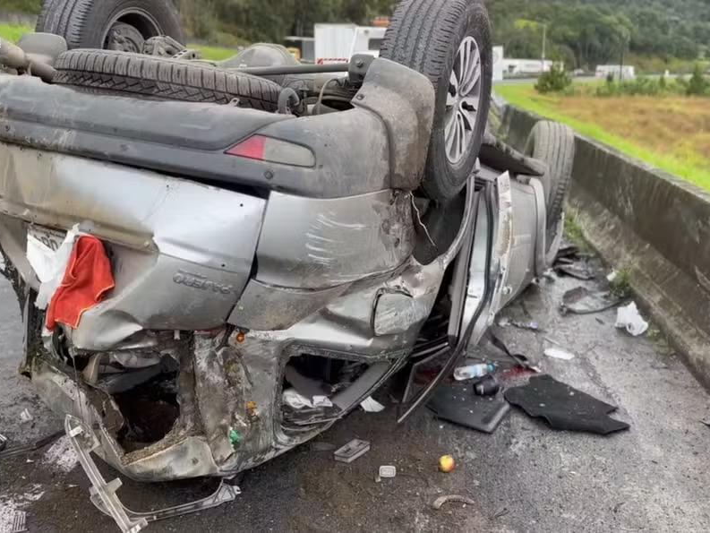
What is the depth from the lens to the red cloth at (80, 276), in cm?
224.4
